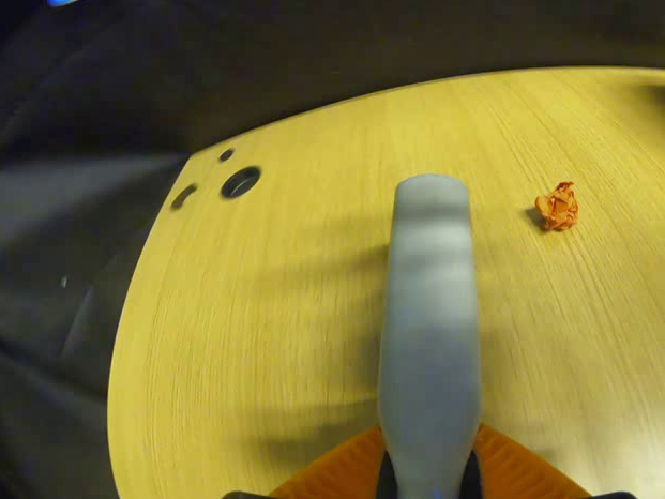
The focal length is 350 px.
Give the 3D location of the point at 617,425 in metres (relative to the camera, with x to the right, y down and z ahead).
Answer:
(0.140, 0.105, 0.108)

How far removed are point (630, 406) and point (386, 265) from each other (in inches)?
7.29

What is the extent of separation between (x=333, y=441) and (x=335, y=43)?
422 millimetres

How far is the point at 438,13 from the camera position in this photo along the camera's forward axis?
11.12 inches

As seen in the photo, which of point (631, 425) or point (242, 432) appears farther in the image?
point (242, 432)

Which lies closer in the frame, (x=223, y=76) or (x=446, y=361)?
(x=446, y=361)

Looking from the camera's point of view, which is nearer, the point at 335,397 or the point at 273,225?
the point at 335,397

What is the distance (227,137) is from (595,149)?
1.460ft

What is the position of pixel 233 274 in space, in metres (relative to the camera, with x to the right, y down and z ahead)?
(-0.084, 0.023, 0.282)

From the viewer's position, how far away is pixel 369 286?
0.22 meters

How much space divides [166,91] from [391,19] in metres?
0.28

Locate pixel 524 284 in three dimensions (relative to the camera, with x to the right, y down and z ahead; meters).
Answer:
(0.114, 0.023, 0.181)

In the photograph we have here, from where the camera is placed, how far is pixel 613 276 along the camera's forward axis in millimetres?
157

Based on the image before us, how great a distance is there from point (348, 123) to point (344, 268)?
22.0cm

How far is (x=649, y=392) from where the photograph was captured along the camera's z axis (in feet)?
0.35

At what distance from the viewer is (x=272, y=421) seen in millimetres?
191

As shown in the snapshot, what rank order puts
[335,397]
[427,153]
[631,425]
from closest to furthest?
1. [631,425]
2. [335,397]
3. [427,153]

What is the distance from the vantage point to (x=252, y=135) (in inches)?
17.56

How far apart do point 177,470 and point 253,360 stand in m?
0.13

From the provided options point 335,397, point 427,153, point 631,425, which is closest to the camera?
point 631,425

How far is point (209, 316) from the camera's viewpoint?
265 mm

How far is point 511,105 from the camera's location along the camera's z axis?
29.7 cm

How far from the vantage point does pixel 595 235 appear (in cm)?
17.8
